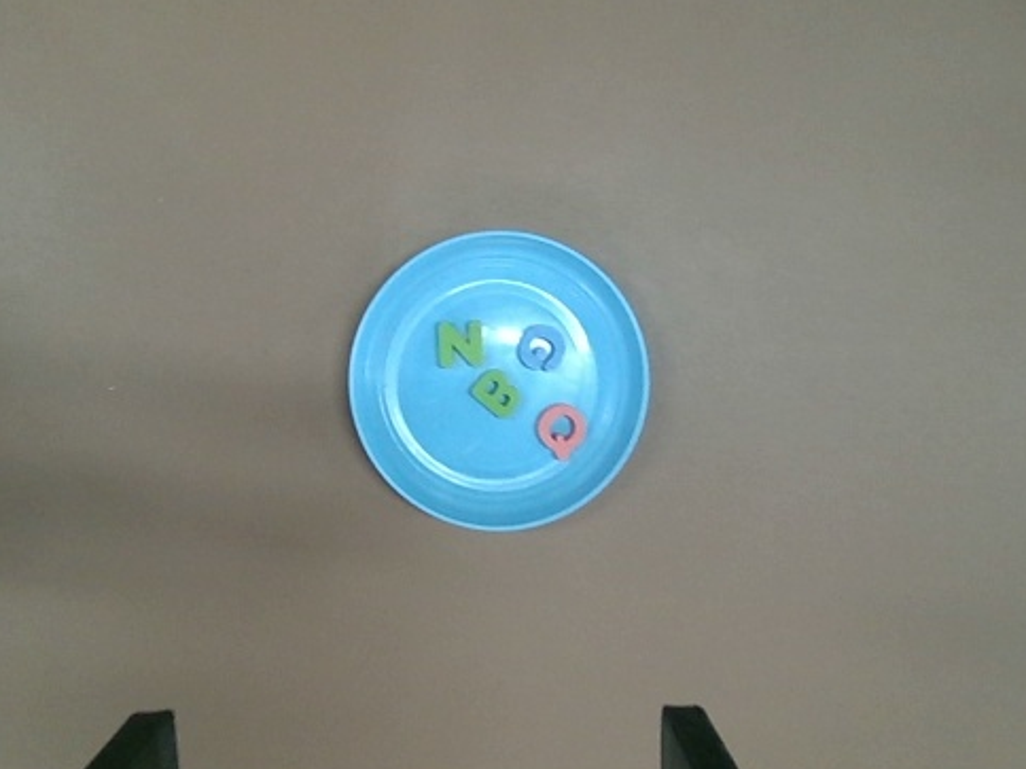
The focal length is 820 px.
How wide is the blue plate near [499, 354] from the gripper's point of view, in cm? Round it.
20 cm.
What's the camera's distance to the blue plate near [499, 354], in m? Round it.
0.56 m.
